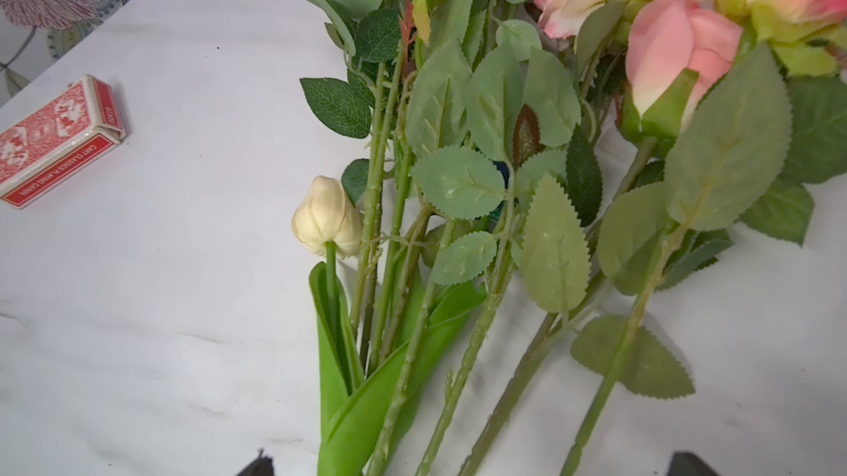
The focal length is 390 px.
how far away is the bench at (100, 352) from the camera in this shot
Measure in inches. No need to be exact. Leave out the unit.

10

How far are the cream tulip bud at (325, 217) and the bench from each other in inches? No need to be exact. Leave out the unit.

7

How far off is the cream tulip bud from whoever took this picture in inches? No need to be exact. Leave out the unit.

8

